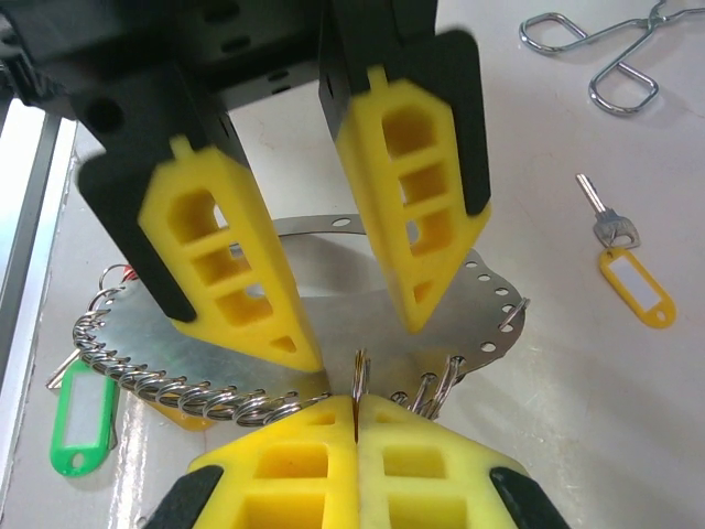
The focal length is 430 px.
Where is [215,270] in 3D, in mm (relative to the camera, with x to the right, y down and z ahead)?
(-30, 1, 95)

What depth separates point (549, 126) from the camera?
0.903 ft

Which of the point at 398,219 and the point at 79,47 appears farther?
the point at 398,219

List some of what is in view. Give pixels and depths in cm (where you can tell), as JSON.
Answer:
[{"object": "yellow-tagged key", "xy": [619, 259], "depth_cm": 23.4}, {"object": "tabletop", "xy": [551, 441], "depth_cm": 19.3}, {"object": "keyring", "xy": [365, 380]}]

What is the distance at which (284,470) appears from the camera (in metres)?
0.073

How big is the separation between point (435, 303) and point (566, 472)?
13.5cm

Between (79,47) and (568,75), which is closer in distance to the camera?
(79,47)

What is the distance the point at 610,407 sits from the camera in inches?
7.95

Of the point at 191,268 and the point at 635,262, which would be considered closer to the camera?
the point at 191,268

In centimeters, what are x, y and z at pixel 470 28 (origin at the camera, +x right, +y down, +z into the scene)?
(8.7, -17.1, 31.0)

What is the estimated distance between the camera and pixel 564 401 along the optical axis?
201 mm

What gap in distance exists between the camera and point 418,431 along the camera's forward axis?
0.075 m

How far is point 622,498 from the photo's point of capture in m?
0.185

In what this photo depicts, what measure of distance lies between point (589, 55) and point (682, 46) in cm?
7.7

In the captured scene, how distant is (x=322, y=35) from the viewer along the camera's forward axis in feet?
0.312

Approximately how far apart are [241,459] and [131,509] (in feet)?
0.467

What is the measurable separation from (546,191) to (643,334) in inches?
3.64

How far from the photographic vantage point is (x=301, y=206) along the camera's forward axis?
0.236 metres
